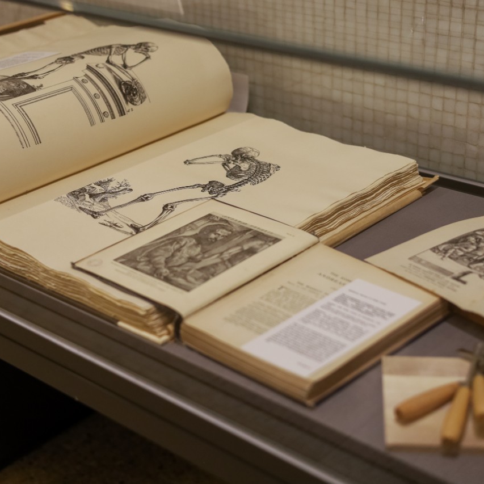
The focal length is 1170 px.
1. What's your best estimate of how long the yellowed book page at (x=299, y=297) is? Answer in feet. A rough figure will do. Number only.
1
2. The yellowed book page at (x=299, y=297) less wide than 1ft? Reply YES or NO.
YES
